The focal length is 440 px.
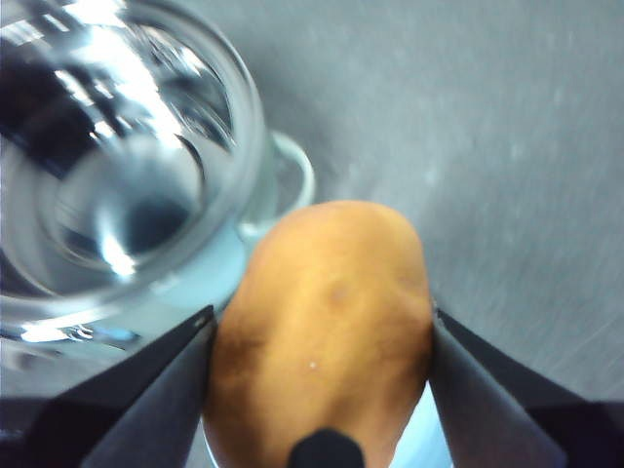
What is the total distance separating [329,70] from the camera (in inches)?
17.54

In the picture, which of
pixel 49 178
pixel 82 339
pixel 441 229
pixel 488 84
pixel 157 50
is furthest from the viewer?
pixel 488 84

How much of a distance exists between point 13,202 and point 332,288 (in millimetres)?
331

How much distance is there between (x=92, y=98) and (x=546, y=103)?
414 mm

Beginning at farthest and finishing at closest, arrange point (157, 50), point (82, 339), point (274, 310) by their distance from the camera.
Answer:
point (157, 50) → point (82, 339) → point (274, 310)

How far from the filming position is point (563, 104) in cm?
43.9

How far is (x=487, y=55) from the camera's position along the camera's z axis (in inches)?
17.92

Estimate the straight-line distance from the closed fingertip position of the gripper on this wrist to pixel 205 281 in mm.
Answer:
164

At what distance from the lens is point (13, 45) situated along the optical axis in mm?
300

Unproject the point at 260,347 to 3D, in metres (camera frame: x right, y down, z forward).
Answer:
(-0.013, 0.026, 0.100)

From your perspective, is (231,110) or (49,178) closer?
(231,110)

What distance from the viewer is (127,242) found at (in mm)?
348

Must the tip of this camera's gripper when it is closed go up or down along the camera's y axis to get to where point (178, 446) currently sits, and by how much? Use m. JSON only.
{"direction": "down", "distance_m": 0.024}

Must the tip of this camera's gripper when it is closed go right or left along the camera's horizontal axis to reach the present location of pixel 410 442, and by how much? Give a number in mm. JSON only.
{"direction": "right", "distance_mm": 71}

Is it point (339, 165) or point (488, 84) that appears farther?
point (488, 84)

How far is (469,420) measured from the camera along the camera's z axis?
100 millimetres

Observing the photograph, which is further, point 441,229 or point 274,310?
point 441,229

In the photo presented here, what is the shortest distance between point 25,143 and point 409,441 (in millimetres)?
374

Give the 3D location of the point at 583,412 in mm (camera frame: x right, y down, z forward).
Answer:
(39, 27, 66)

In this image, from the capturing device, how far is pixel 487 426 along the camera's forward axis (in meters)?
0.092

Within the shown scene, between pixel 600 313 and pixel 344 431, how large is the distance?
37.3 cm

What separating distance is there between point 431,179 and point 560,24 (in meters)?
0.236

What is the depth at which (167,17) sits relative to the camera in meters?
0.289

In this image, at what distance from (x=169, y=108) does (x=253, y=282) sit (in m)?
0.280

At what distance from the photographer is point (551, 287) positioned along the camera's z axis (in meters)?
0.384

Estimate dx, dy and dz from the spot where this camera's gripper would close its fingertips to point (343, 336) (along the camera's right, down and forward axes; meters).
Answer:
(0.005, -0.003, -0.037)

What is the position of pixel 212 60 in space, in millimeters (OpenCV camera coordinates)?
(-70, -111, 286)
